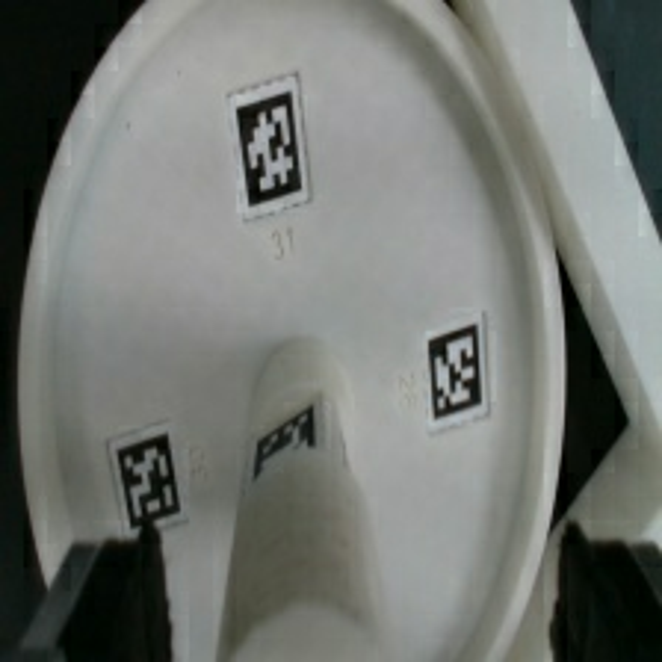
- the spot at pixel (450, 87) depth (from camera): 0.173 m
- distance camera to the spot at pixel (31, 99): 0.165 m
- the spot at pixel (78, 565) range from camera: 0.075 m
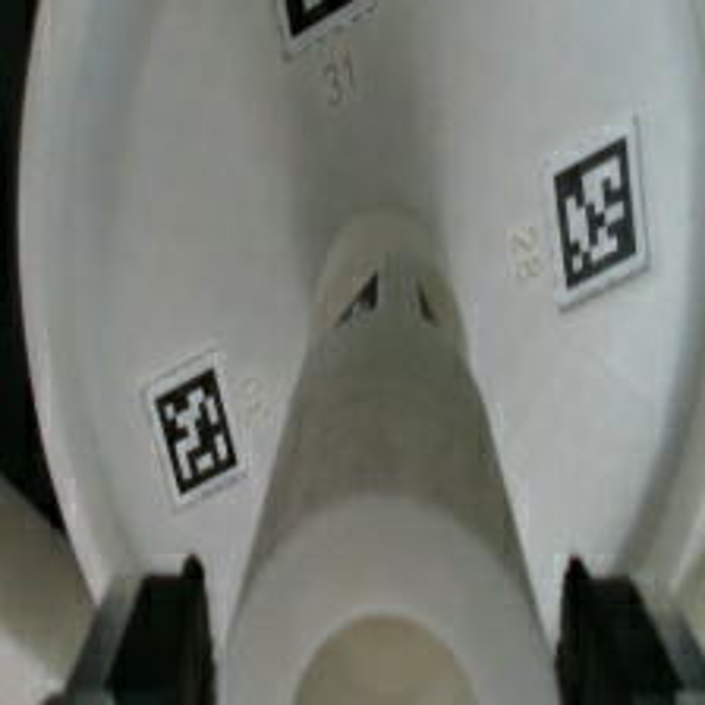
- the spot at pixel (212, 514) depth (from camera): 0.167 m
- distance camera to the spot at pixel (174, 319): 0.154 m
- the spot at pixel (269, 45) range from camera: 0.139 m
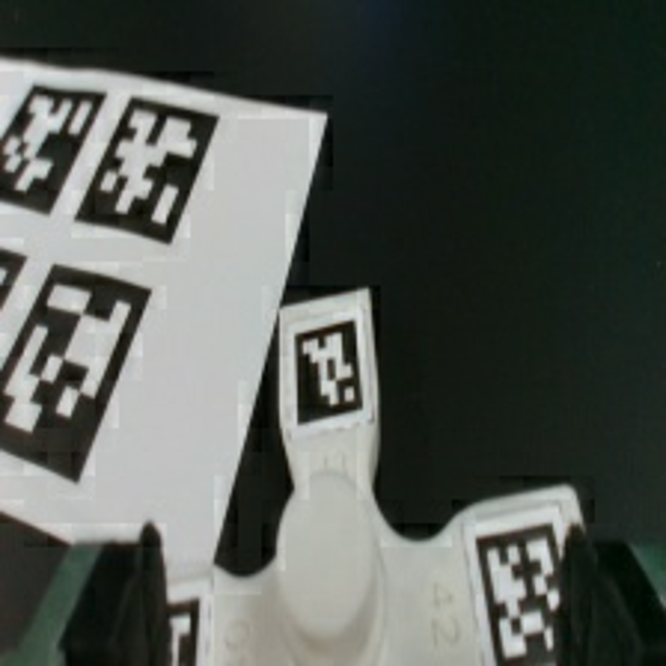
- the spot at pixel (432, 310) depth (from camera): 0.167 m
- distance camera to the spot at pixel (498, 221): 0.179 m
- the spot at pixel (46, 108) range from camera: 0.237 m
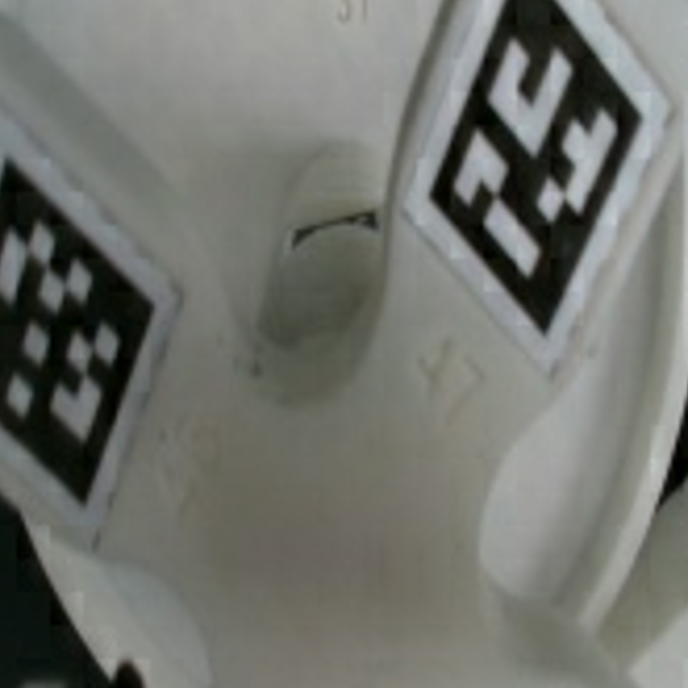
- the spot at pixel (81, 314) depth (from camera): 0.089 m
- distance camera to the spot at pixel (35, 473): 0.094 m
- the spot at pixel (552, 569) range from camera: 0.218 m
